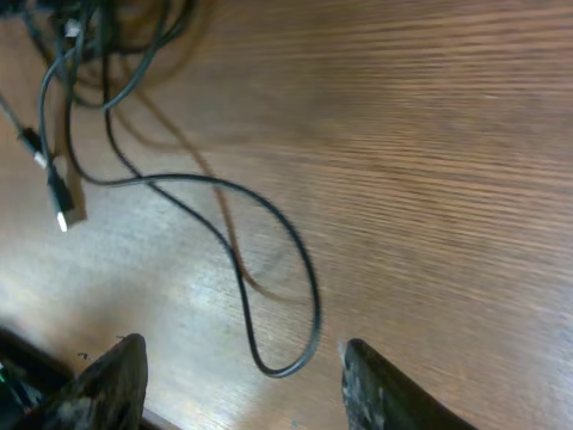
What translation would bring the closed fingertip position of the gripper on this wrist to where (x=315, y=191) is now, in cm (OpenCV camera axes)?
(2.3, -4.5, 8.8)

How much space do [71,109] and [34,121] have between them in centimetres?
5.2

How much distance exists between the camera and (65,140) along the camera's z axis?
264mm

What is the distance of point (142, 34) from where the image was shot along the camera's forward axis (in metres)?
0.20

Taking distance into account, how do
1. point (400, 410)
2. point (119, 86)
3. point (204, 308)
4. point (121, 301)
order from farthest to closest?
point (121, 301) → point (204, 308) → point (119, 86) → point (400, 410)

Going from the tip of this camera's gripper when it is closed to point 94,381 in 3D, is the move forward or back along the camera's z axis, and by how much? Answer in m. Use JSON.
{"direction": "back", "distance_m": 0.029}

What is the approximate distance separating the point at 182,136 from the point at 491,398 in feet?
0.63

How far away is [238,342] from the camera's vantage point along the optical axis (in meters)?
0.24

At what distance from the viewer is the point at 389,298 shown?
0.593 feet

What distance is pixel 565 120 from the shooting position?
132 millimetres

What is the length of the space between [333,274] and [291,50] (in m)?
0.10

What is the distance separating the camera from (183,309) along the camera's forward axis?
25.7 centimetres

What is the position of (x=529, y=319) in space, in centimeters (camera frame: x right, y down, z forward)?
(9.2, 4.0, 15.6)

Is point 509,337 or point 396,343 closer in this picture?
point 509,337

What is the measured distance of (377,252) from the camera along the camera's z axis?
17.7 cm

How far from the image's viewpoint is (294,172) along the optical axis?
0.18 m

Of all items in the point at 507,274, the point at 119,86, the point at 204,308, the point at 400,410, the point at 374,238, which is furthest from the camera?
the point at 204,308

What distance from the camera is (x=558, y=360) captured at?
6.12 inches

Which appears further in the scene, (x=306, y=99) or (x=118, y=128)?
(x=118, y=128)

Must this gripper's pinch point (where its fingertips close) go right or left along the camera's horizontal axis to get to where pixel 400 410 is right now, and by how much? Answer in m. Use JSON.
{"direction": "right", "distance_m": 0.028}

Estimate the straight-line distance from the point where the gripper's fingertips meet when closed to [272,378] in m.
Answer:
0.15

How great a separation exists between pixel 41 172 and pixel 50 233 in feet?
0.18

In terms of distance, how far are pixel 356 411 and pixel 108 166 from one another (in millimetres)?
226

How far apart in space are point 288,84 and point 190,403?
0.797ft

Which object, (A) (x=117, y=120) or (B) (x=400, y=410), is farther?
(A) (x=117, y=120)

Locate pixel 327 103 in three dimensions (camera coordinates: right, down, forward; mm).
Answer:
(17, -47, 166)

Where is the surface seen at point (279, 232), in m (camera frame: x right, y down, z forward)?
(-0.004, 0.009, 0.199)
